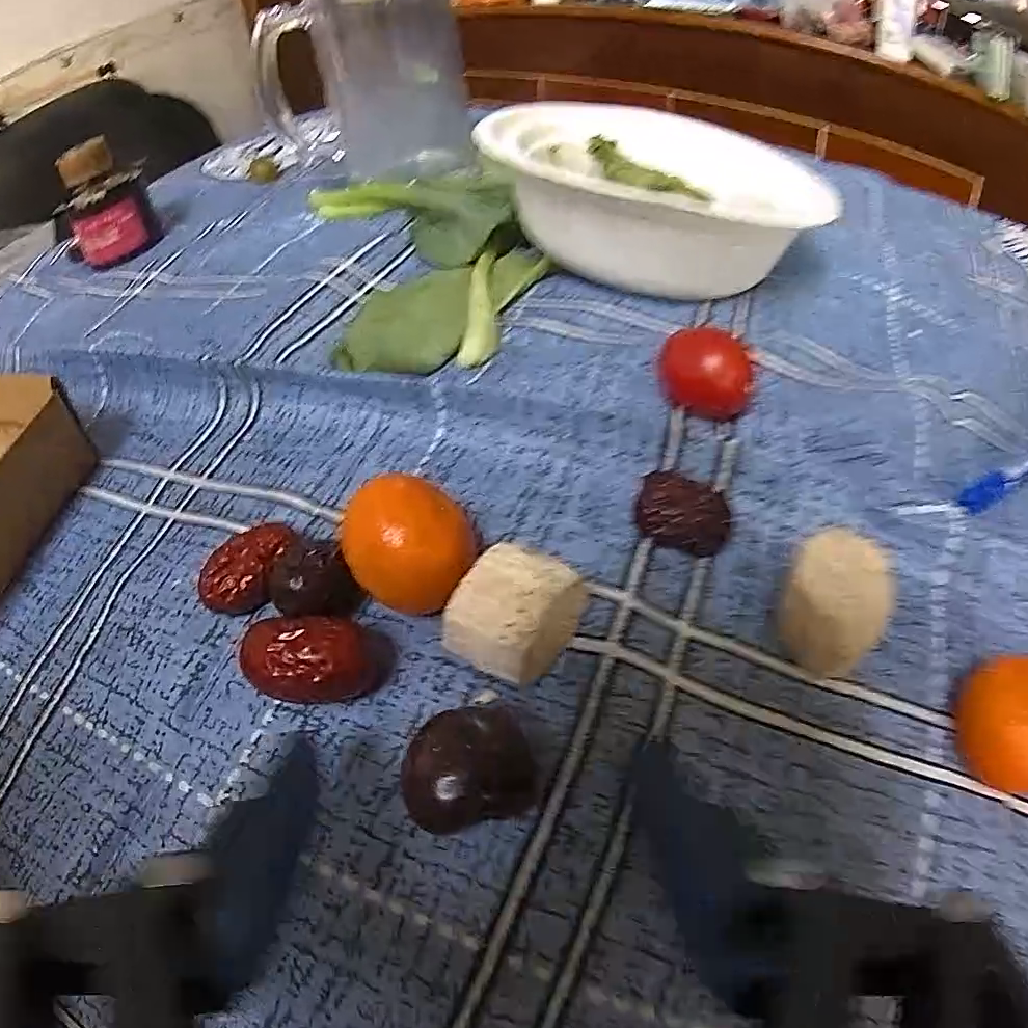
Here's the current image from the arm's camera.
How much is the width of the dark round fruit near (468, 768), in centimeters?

2.6cm.

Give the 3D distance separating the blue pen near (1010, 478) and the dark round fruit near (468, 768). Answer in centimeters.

20.2cm.

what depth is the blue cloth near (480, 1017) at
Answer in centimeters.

10.4cm.

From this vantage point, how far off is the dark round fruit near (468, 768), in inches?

4.6in.

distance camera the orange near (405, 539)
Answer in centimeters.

14.3cm.

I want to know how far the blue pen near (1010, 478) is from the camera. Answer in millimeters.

159mm.

